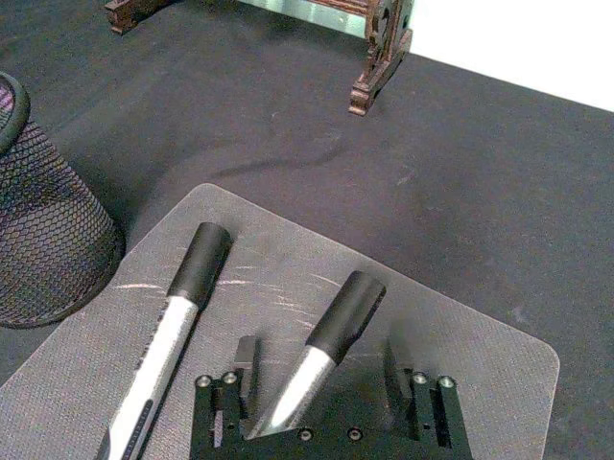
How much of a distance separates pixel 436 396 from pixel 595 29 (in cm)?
27.0

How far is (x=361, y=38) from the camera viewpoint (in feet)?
1.123

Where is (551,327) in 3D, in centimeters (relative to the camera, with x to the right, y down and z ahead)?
(12.6, 5.0, 19.1)

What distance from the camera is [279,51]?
1.092ft

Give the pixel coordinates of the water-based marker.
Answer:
(338,320)

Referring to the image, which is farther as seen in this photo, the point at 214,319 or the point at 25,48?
the point at 25,48

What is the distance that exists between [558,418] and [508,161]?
159 millimetres

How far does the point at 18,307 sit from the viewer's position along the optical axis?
18.0cm

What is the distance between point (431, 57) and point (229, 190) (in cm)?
21.5

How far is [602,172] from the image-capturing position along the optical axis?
247 millimetres

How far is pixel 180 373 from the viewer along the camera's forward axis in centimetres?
18.0

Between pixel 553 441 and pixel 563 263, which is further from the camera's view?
pixel 563 263

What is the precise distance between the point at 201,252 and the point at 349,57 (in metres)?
0.226

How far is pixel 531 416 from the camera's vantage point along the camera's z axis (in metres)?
0.168

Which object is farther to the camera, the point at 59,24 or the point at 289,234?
the point at 59,24

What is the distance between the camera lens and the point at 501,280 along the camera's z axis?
20.6cm

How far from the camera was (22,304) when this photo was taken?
17.9 centimetres

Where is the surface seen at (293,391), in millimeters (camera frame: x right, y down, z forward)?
(-5, 69, 160)
